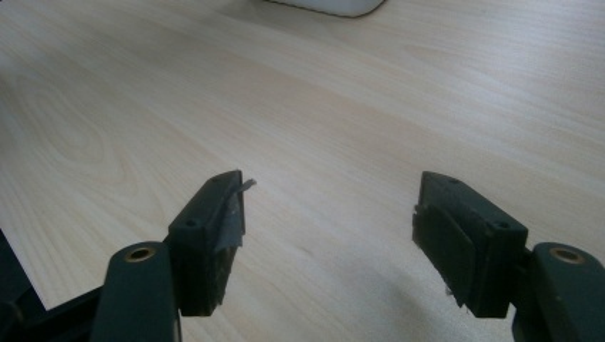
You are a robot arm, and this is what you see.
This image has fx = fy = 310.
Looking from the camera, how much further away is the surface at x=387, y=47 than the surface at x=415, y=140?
around 52 millimeters

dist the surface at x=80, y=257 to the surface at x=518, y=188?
around 223 millimeters

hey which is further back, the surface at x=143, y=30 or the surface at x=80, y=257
the surface at x=143, y=30

